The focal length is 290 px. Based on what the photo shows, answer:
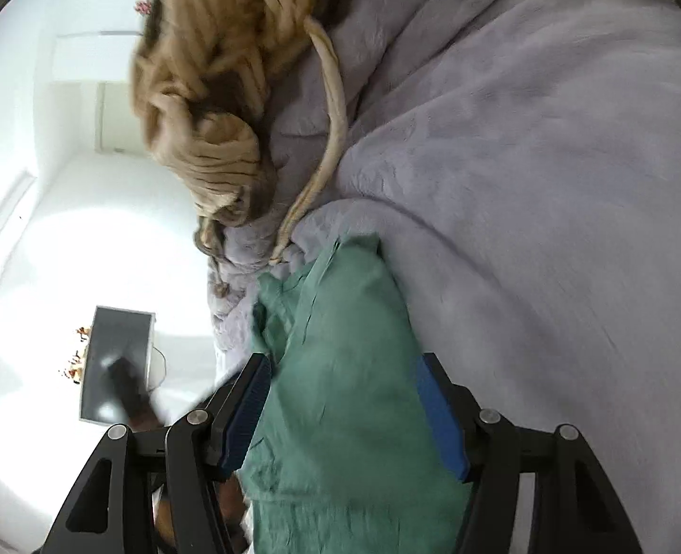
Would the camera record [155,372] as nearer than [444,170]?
No

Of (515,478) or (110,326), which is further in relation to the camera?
(110,326)

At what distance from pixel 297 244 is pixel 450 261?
255 millimetres

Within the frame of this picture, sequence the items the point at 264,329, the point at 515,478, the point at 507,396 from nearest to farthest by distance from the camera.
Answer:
the point at 515,478 → the point at 507,396 → the point at 264,329

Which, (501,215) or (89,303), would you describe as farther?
(89,303)

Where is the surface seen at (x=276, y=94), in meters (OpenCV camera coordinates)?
(-0.080, -0.230, 0.313)

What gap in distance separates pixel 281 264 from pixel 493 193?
0.32 m

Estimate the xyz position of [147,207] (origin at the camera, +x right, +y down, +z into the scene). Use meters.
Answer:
(-1.483, -0.547, 1.870)

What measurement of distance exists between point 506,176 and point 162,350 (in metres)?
1.88

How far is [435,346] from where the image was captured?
16.5 centimetres

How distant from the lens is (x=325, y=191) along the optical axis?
32.8 cm

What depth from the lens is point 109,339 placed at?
1.36 meters

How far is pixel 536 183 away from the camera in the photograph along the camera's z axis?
0.13 m

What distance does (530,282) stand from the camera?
0.12 m

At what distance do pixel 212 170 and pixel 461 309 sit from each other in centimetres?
30.3

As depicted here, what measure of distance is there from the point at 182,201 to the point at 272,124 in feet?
6.91

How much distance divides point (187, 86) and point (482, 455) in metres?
0.37

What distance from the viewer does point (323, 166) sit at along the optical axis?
30.6cm

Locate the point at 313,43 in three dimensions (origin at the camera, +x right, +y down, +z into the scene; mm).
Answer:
(-29, -258, 249)

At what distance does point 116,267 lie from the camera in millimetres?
1577

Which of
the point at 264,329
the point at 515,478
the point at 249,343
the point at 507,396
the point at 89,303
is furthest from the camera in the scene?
the point at 89,303

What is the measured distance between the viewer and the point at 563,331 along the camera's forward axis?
4.03 inches

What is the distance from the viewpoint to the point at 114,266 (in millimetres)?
1573
